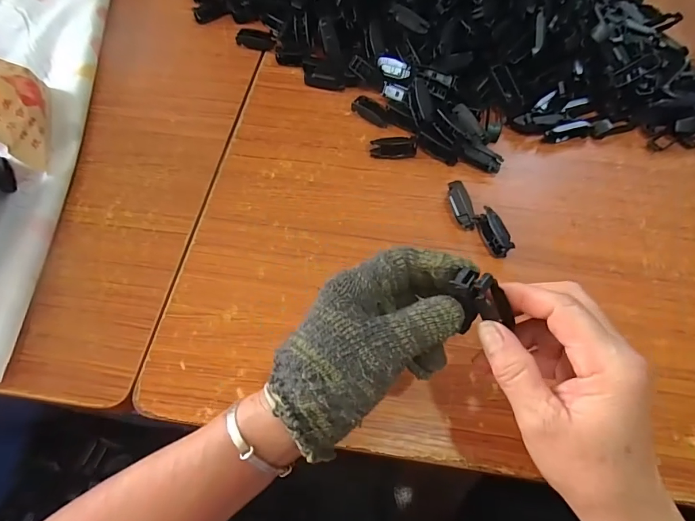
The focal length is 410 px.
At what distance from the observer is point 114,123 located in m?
0.450

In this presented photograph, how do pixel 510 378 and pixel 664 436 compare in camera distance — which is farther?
pixel 664 436

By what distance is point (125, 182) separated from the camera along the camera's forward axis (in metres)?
0.414

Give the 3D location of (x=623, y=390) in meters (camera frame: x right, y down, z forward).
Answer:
(0.136, 0.064, 0.201)

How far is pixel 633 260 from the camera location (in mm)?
375

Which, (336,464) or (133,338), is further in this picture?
(336,464)

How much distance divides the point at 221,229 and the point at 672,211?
0.443 metres

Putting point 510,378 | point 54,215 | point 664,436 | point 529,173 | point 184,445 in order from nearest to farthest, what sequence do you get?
point 510,378 → point 184,445 → point 664,436 → point 54,215 → point 529,173

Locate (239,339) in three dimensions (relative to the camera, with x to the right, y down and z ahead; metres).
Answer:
(-0.090, 0.066, 0.339)

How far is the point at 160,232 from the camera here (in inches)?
15.33

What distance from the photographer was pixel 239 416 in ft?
0.793

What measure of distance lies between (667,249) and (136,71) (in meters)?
0.606

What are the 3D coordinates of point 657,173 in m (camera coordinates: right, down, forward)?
(0.325, -0.091, 0.428)

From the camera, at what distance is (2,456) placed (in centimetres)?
62.7

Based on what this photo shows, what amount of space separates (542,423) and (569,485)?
3.4cm

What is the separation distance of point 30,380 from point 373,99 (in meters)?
0.421

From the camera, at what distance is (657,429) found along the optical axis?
0.310 meters

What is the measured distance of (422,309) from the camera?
0.248 meters

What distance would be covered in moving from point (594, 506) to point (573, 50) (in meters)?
0.459

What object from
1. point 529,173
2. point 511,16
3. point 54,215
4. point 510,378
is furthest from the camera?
point 511,16

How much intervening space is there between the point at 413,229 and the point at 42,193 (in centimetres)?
36.0

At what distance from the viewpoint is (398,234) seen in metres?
0.393

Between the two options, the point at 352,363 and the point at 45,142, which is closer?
the point at 352,363
